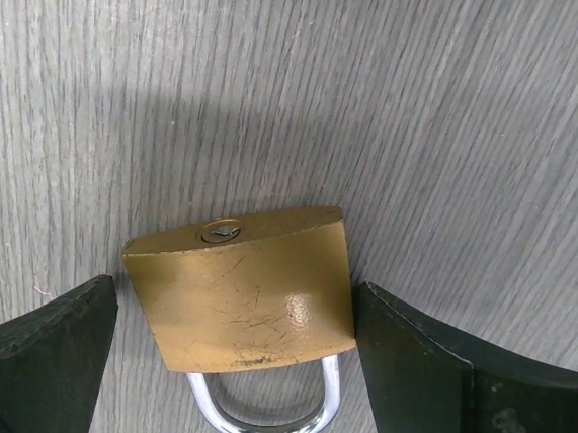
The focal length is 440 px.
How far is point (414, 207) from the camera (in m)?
0.14
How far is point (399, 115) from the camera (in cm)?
12.2
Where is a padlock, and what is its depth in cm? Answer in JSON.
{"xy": [243, 287], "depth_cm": 12.8}
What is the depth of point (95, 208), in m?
0.14
